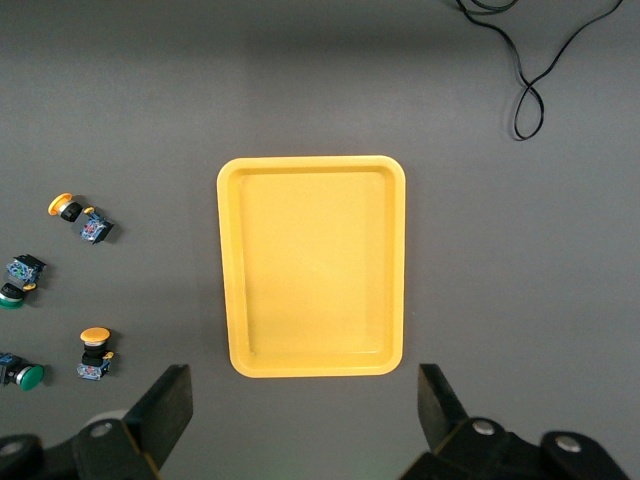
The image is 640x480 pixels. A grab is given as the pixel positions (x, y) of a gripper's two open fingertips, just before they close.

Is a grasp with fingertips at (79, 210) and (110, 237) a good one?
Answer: No

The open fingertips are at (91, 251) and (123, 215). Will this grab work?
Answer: Yes

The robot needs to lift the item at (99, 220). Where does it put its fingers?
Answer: [[87, 249], [112, 204]]

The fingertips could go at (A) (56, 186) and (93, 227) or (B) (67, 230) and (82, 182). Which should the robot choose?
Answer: B

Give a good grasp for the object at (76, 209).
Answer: [[68, 187], [79, 226]]

